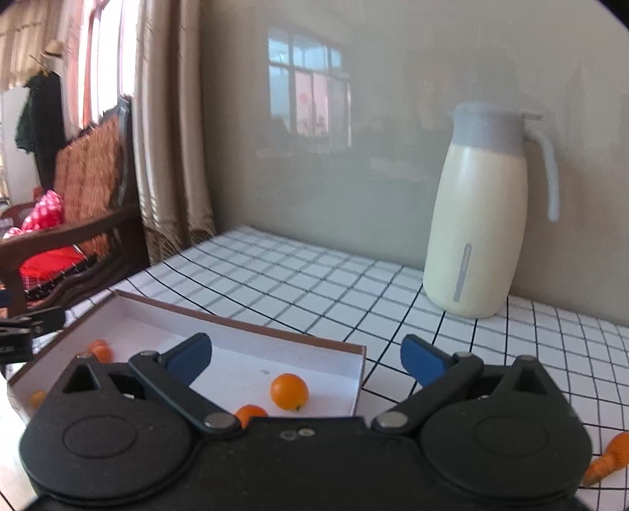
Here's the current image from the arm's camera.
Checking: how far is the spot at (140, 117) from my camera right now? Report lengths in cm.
~54.3 centimetres
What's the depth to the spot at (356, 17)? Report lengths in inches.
~14.1 inches
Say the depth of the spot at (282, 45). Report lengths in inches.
~17.9 inches
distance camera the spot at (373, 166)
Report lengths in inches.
~18.2 inches
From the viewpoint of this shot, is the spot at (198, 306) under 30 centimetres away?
no
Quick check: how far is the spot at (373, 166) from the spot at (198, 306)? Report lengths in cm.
~35.3 centimetres
